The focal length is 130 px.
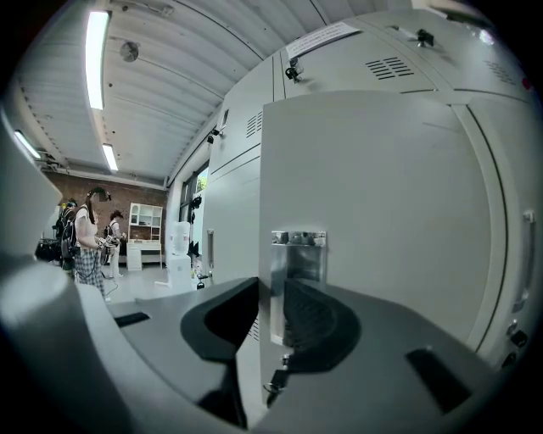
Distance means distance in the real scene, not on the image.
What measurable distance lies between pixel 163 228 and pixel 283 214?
4810 mm

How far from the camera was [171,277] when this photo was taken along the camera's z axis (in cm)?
129.6

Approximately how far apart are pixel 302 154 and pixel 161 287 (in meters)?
2.32

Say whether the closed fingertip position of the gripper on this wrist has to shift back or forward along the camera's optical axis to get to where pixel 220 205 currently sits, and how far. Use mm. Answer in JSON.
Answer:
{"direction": "forward", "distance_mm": 209}

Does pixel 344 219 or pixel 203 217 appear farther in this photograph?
pixel 203 217

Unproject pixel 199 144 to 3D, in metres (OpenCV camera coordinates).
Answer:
(-1.278, -1.271, 1.962)

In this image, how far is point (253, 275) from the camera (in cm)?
21.7

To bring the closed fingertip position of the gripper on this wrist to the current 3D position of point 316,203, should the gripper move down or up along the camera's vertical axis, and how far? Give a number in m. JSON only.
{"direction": "up", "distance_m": 0.063}

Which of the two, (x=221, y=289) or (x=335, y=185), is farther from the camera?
(x=335, y=185)

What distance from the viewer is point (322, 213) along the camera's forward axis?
0.10m

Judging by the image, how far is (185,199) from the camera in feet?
10.31

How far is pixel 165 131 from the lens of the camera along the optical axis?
1.67 meters

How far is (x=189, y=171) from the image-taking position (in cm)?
272.6

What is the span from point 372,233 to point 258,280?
0.355 feet

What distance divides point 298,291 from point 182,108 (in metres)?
2.39

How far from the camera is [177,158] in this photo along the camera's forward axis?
8.467 feet

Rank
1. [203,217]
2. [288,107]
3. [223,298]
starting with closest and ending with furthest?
[223,298]
[288,107]
[203,217]

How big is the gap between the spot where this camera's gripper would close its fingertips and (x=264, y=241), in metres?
0.03

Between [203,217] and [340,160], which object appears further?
[203,217]

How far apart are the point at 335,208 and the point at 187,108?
2.34m

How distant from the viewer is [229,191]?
0.29m

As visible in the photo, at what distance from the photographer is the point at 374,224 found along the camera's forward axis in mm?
95

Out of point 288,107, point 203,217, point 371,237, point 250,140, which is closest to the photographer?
point 371,237

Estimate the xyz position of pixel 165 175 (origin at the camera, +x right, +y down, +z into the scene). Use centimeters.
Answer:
(-338.7, -129.5, 335.5)

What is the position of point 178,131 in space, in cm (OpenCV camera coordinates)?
(-165.7, -149.8, 176.3)

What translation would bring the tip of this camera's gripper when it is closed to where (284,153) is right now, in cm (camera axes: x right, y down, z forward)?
(2.0, -11.1, 0.8)

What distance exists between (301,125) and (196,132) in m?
2.64
